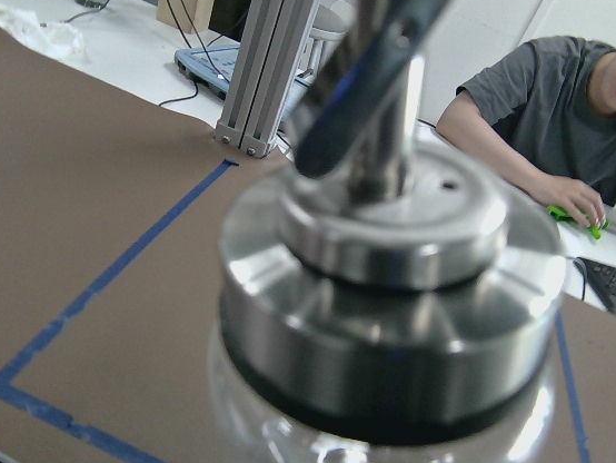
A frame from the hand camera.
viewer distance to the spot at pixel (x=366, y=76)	0.145 m
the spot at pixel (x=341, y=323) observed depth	0.164 m
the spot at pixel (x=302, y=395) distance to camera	0.172 m
